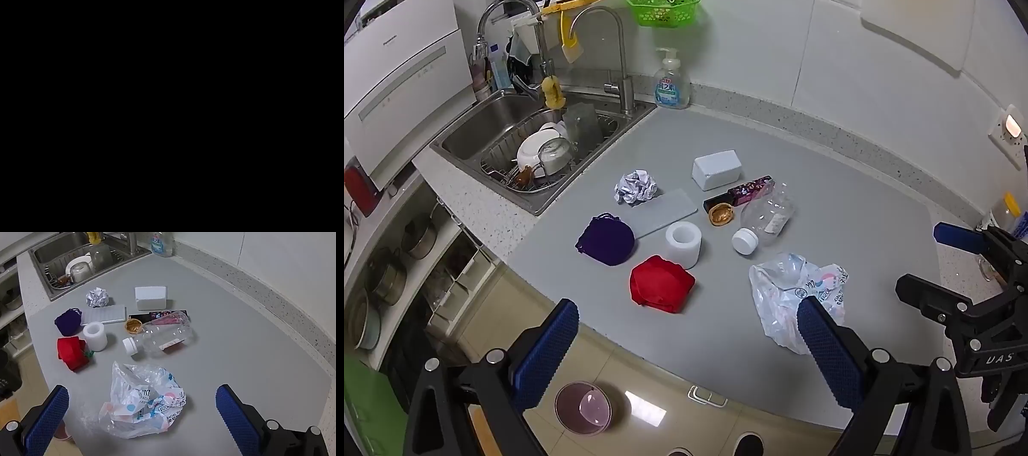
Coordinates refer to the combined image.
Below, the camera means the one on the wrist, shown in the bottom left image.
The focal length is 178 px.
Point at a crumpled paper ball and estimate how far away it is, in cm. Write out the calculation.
Location: (98, 297)
Edges: (97, 287), (98, 307)
Apparent span = √((98 − 97)² + (307 − 287)²) = 20 px
Physical span ≈ 4.8 cm
Depth = focal length × physical span / apparent span = 178 × 4.8 / 20 = 42.7 cm
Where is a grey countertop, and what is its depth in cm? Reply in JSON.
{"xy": [242, 350], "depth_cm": 32.7}
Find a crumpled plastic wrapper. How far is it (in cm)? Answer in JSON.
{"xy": [141, 402], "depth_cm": 24.9}
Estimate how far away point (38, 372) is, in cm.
128.0
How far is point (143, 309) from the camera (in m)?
0.42
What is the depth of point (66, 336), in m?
0.39
